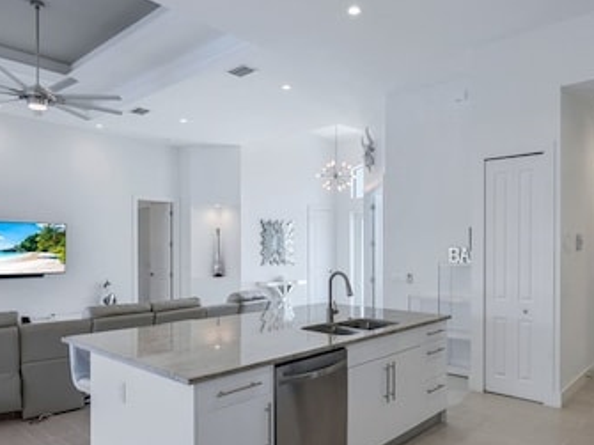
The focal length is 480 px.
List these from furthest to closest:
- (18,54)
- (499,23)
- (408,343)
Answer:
(18,54) > (499,23) > (408,343)

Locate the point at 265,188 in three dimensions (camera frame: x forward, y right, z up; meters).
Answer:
(9.71, -0.61, 0.64)

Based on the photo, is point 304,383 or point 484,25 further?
point 484,25

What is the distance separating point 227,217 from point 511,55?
6101 millimetres

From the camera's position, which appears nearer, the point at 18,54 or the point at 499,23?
the point at 499,23

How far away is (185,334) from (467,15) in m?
3.45

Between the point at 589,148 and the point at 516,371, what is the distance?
2.50m

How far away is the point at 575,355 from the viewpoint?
14.6 feet

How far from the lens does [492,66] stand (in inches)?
184

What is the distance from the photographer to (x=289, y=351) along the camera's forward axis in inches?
97.3

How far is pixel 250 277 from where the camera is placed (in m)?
9.27

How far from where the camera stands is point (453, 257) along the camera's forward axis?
5.25m

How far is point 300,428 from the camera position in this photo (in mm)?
2456

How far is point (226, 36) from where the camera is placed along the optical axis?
5153mm

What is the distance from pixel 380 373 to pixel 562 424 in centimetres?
181

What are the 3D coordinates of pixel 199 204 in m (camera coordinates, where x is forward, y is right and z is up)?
(9.26, -1.83, 0.30)

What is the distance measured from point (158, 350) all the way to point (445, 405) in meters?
2.54

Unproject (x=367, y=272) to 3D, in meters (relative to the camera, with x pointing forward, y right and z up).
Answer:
(10.04, 1.55, -1.09)

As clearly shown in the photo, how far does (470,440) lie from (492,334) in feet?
4.58

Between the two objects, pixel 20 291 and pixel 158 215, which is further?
pixel 158 215

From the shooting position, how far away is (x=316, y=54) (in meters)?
5.01

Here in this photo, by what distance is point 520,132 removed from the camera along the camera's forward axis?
175 inches

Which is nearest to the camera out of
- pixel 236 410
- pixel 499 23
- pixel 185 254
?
pixel 236 410
